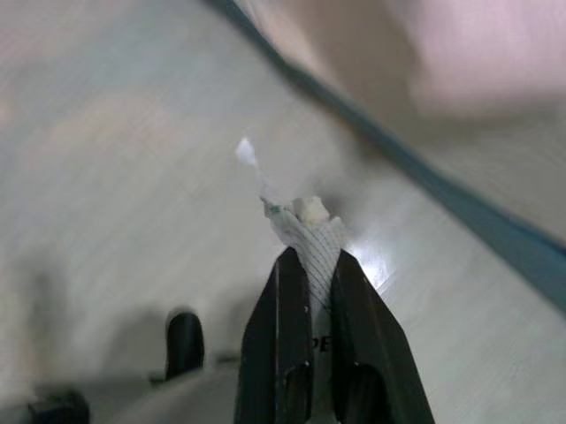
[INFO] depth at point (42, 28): 841 millimetres
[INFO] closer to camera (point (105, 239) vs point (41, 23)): Point (105, 239)
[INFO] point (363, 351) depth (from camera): 68 millimetres
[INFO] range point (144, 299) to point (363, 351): 636 millimetres
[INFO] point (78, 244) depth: 659 millimetres
